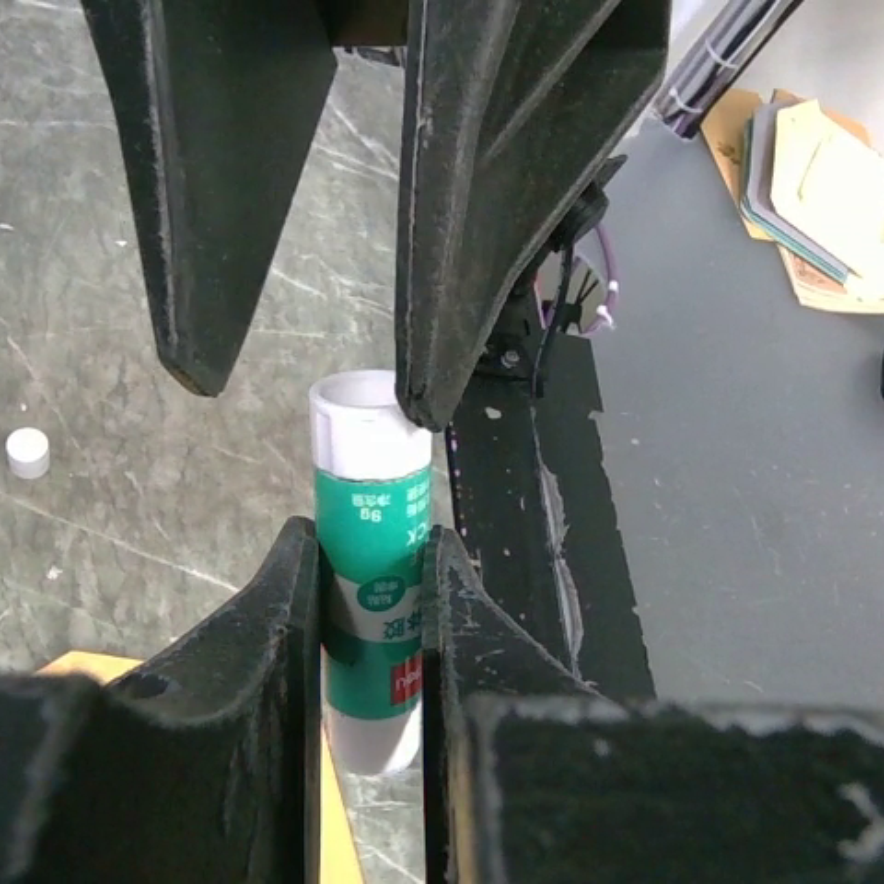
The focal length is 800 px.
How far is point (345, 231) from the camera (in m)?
0.583
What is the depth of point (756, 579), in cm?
55.7
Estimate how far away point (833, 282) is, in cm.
76.8
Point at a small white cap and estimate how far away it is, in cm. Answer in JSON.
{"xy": [369, 442], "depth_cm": 11.9}
